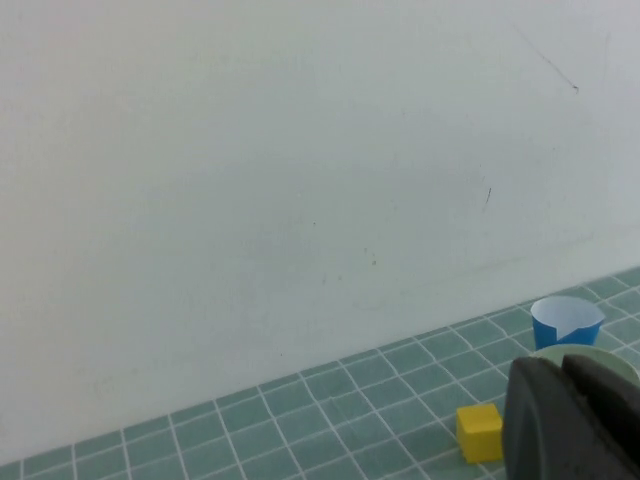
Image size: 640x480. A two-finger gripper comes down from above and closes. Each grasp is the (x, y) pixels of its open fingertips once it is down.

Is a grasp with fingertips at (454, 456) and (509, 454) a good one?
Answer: Yes

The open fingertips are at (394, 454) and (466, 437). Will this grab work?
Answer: No

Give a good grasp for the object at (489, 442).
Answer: [[446, 441], [511, 442]]

